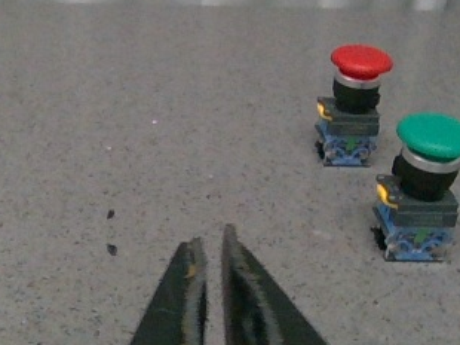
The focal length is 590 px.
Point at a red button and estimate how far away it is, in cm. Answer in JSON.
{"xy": [362, 63], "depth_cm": 36.6}
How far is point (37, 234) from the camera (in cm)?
34.0
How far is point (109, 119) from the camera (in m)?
0.456
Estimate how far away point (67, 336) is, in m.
0.275
